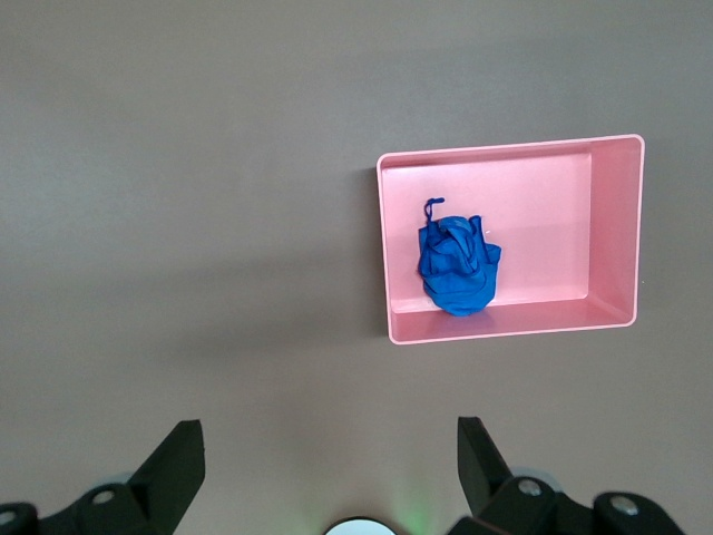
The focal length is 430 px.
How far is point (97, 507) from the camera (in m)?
0.100
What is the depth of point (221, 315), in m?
0.650
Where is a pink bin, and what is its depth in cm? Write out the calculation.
Location: (558, 203)
Edge pixels: (383, 249), (639, 230)
Size in pixels = √((639 − 383)² + (249 − 230)²) = 257 px
Real size ≈ 33.2 cm
Depth = focal length × real size ÷ size in pixels = 430 × 33.2 ÷ 257 = 55.5 cm
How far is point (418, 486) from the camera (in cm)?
71.0
